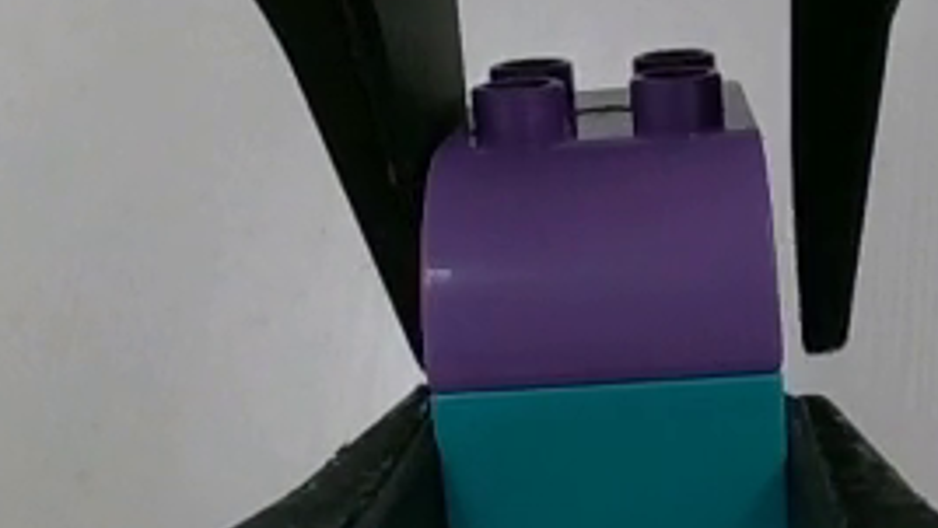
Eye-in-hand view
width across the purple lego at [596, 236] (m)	0.032
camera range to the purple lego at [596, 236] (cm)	12.3
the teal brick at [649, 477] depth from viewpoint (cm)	12.6
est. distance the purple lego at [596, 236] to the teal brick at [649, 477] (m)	0.023
